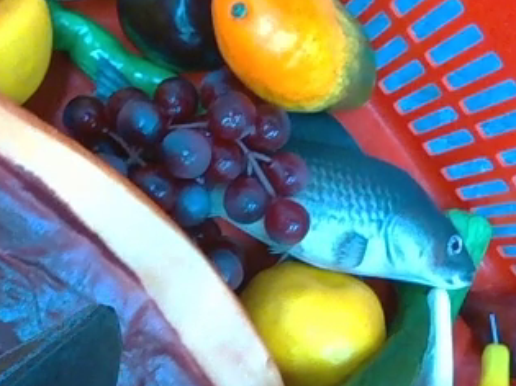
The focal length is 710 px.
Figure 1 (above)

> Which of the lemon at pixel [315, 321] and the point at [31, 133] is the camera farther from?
the lemon at pixel [315, 321]
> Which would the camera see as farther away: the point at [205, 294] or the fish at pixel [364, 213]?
the fish at pixel [364, 213]
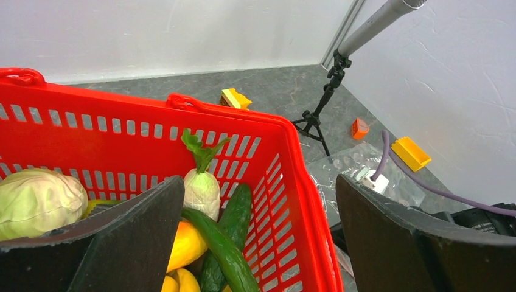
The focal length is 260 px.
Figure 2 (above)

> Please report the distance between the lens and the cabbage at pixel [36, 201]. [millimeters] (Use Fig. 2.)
283 mm
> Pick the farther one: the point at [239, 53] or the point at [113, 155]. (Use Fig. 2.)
the point at [239, 53]
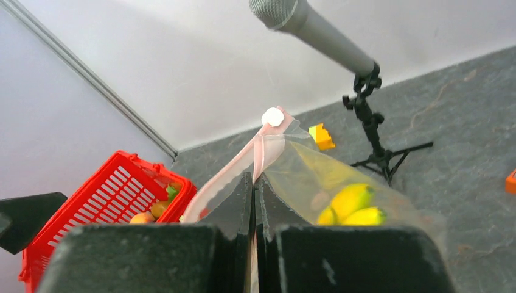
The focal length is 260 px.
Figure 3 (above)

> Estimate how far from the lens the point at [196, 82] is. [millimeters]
844 mm
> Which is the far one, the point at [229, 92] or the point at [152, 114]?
the point at [152, 114]
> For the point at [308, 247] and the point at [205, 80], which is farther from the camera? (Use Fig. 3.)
the point at [205, 80]
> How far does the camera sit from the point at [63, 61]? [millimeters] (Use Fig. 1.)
360 mm
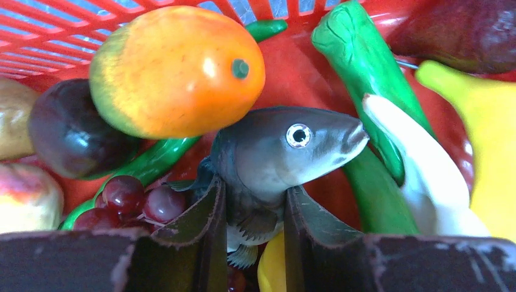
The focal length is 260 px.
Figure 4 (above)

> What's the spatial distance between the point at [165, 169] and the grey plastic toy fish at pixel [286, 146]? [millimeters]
107 mm
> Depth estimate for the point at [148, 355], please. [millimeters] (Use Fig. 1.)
274 mm
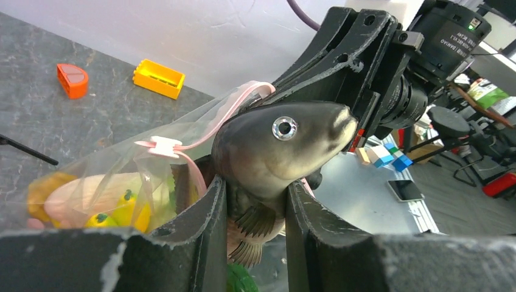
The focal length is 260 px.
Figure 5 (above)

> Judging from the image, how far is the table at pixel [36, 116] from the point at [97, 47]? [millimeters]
278 mm
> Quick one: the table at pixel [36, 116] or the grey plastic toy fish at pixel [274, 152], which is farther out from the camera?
the table
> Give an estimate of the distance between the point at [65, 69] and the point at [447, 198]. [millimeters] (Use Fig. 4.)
252 mm
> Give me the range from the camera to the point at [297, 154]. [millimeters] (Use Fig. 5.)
108 mm
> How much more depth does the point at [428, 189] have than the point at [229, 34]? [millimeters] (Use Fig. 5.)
2009 mm
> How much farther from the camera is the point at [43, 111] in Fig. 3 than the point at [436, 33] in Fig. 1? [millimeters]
444 mm
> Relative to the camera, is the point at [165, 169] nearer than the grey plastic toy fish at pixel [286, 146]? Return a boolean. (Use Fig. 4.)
false
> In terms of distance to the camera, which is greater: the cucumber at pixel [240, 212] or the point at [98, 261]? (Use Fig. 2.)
the cucumber at pixel [240, 212]
